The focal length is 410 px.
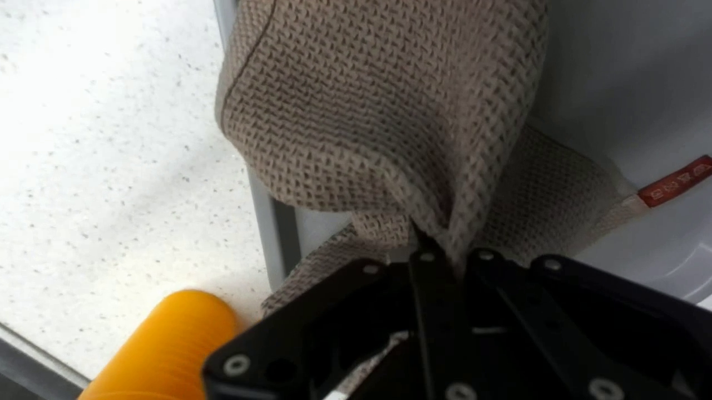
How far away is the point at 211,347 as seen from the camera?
0.25 metres

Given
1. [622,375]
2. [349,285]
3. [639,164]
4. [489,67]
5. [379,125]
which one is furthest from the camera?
[639,164]

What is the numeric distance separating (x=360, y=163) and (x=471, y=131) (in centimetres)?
4.1

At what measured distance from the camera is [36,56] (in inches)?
8.29

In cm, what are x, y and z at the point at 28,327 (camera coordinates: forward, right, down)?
(29.0, -23.7, 9.4)

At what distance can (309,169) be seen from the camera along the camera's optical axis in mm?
156

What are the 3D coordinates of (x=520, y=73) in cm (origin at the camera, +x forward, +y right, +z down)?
(13.2, 5.2, -4.0)

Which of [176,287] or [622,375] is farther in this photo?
[176,287]

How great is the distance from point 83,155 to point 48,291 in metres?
0.11

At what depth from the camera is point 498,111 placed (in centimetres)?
13.2

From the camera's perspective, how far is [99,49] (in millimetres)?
210

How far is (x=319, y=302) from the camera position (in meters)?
0.10

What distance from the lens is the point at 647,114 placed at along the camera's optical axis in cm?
23.2

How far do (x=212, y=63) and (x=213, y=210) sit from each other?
89 millimetres

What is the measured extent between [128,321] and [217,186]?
0.13m

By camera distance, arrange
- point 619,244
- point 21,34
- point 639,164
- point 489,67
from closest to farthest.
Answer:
point 489,67
point 21,34
point 639,164
point 619,244

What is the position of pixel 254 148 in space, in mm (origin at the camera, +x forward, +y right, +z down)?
(166, -43, -19)

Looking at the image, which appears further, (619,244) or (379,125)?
(619,244)

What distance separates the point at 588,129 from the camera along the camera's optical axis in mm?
235

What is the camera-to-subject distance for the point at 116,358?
0.23m

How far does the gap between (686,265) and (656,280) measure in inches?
0.83

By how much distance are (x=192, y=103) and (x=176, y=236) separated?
8.9cm
